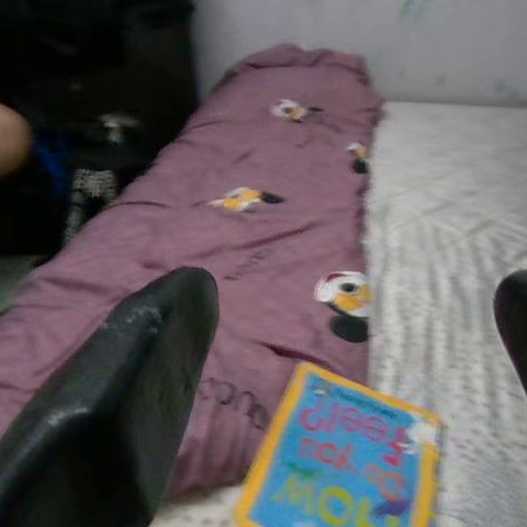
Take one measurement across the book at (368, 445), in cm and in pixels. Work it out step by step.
Actual size ≈ 17.5 cm
Edge pixels: (262, 445), (438, 445)
Apparent size = 438 − 262 = 176 px
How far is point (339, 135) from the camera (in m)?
1.055
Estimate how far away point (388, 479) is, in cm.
40.2
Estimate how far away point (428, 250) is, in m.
0.729
